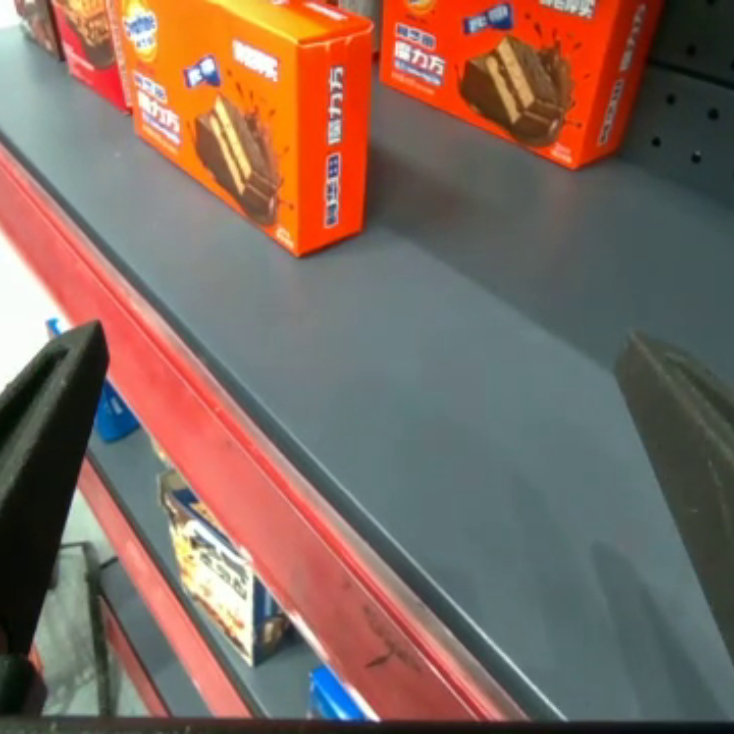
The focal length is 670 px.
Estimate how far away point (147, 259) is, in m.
0.343
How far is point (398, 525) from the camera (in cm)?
23.7
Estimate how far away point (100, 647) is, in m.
1.057
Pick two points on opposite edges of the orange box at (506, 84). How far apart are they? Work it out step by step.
Real span ≈ 17.8 cm
Opposite edges: (388, 84), (637, 84)
Span in pixels = 637 − 388 = 249 px
